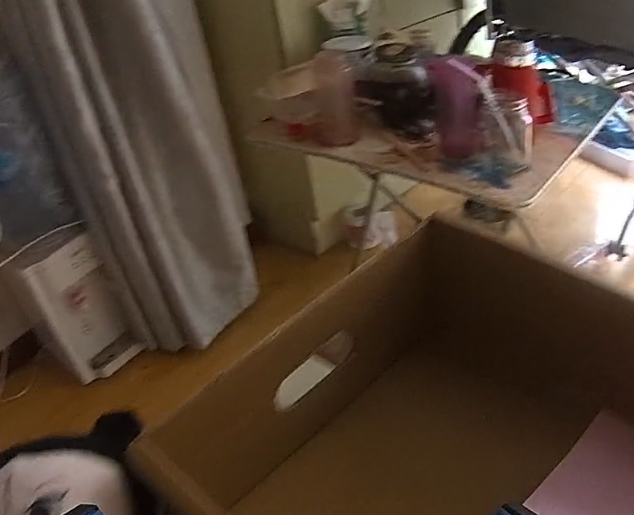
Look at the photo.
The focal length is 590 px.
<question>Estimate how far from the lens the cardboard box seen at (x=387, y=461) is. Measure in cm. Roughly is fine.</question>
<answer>That's 41 centimetres.</answer>
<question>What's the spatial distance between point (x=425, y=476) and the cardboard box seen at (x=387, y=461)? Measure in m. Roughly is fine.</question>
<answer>Around 0.03 metres.</answer>
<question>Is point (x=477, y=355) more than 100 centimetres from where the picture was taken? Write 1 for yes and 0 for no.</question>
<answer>0</answer>
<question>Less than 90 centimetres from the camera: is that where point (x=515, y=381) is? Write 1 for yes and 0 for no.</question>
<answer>1</answer>
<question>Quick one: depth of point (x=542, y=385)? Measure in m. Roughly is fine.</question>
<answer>It's about 0.44 metres away.</answer>
